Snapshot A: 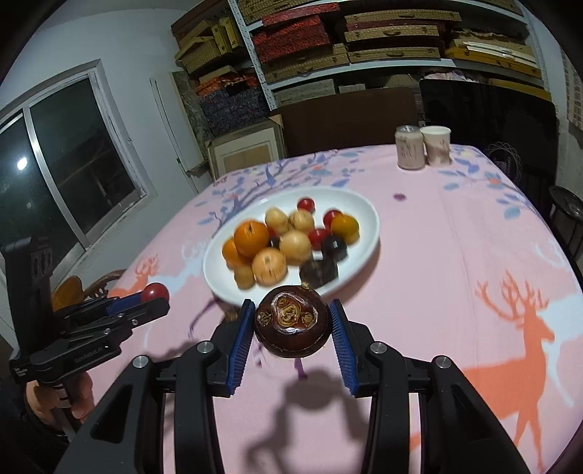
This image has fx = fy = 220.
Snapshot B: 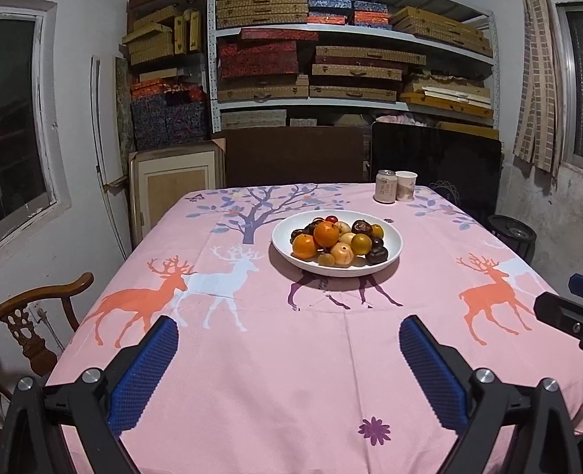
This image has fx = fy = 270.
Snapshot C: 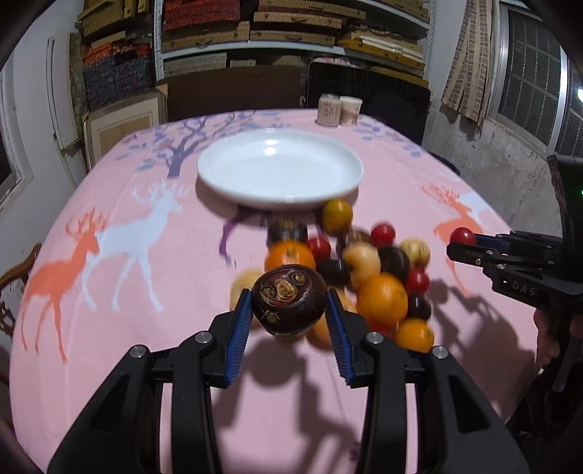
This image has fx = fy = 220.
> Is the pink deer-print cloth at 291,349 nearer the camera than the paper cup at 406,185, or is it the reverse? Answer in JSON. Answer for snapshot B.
{"result": "pink deer-print cloth"}
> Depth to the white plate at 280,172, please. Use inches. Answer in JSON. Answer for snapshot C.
{"result_in": 13.7}
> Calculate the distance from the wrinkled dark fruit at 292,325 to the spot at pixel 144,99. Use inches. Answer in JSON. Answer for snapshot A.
{"result_in": 68.4}
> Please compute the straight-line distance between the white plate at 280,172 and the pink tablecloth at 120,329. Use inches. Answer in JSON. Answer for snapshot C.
{"result_in": 12.2}
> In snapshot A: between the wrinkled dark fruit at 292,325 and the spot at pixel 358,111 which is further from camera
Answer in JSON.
{"result": "spot at pixel 358,111"}
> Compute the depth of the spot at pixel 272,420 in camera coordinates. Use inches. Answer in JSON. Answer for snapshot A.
{"result_in": 6.2}
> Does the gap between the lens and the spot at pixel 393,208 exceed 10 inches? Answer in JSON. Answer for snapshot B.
{"result": true}
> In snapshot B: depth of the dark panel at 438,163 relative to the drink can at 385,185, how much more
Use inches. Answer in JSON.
{"result_in": 28.2}
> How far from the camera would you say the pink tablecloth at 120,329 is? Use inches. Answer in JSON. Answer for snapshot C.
{"result_in": 6.0}
